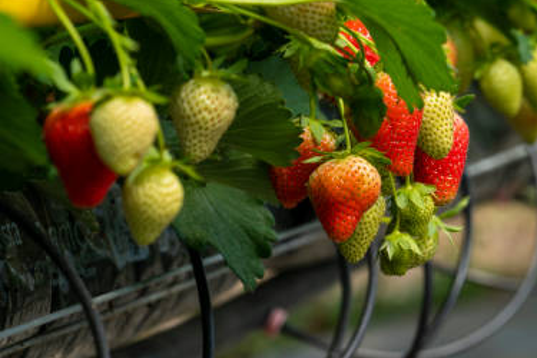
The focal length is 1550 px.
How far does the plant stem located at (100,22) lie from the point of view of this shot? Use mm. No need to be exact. Approximately 573mm.
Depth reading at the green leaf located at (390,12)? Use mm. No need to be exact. Approximately 601mm.
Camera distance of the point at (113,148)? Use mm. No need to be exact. About 545mm from the camera.
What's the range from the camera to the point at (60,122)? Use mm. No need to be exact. Roughly 561mm.
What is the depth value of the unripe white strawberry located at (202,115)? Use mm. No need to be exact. The camera is 594mm from the unripe white strawberry located at (202,115).
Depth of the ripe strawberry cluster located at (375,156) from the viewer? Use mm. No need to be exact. Maybe 659mm.
